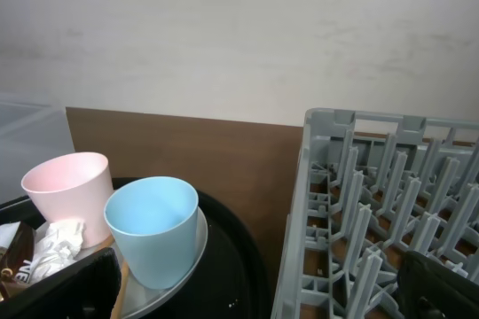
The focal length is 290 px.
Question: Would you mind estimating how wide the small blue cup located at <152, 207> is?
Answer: 2.5in

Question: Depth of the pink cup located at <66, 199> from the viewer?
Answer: 10.4in

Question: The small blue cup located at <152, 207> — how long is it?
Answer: 3.9in

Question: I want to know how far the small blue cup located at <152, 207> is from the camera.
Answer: 10.9in

